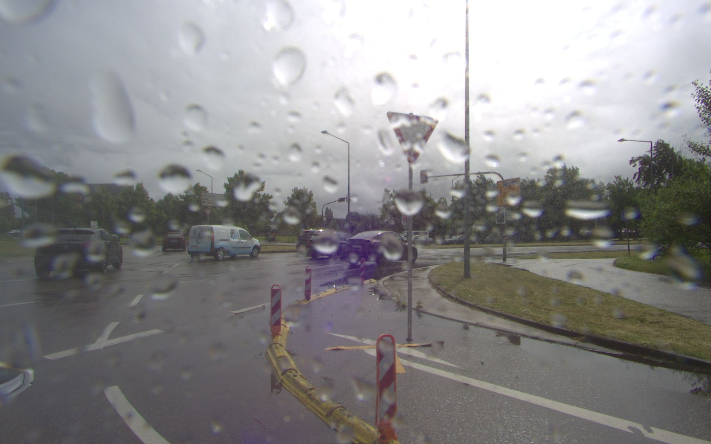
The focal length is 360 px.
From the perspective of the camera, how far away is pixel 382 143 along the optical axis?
5.35 meters

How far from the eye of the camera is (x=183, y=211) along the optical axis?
5533cm

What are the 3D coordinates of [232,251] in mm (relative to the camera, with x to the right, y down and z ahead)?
(-6746, 1165, 19900)

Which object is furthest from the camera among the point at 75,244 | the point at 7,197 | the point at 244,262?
the point at 7,197

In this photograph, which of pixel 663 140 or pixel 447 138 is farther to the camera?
pixel 663 140

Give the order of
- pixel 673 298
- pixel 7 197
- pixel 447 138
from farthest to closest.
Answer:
pixel 7 197, pixel 673 298, pixel 447 138

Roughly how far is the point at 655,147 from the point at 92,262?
45497 millimetres

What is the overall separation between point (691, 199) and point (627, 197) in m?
73.5

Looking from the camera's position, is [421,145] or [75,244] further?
[75,244]

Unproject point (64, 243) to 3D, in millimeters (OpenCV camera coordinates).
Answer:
(-8812, 433, 10997)

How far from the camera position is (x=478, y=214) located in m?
56.6

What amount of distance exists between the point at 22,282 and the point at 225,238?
9394 mm

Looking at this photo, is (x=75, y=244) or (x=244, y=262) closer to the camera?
(x=75, y=244)

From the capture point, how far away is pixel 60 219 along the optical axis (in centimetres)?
1092

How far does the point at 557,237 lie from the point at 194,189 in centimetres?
7046

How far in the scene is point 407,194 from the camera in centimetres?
5834

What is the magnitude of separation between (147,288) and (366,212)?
158 ft

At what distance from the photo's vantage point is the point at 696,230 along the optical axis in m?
12.6

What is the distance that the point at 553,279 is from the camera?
13095 millimetres

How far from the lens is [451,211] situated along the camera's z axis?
5343 centimetres

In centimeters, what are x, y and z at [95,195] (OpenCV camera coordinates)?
(-4679, -570, 6534)

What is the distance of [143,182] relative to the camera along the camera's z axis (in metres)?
59.6

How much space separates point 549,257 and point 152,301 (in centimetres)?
2449
